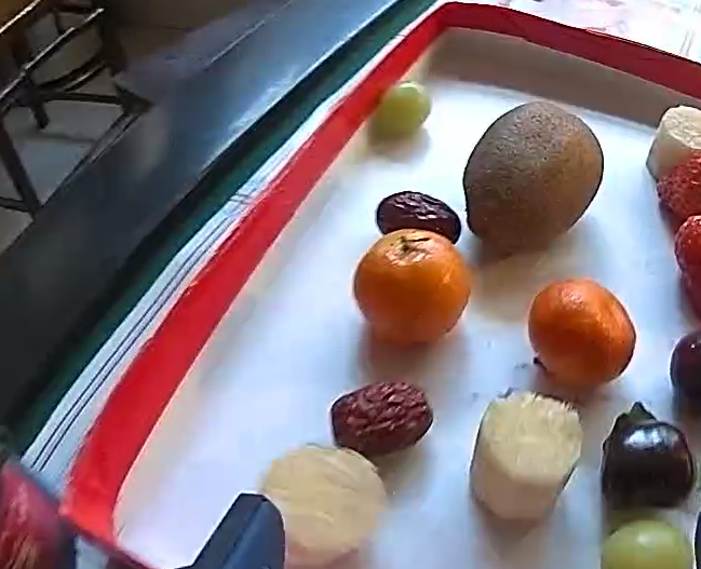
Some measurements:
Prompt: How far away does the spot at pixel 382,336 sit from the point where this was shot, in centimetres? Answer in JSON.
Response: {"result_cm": 21.7}

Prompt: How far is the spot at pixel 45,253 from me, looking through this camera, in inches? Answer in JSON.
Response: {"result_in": 10.1}

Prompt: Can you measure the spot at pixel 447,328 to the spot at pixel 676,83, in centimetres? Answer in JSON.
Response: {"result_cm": 18.9}

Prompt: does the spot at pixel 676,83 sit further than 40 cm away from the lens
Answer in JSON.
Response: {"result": false}

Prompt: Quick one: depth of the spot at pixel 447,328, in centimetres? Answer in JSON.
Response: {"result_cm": 20.1}

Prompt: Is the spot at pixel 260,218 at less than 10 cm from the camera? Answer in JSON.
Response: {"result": false}

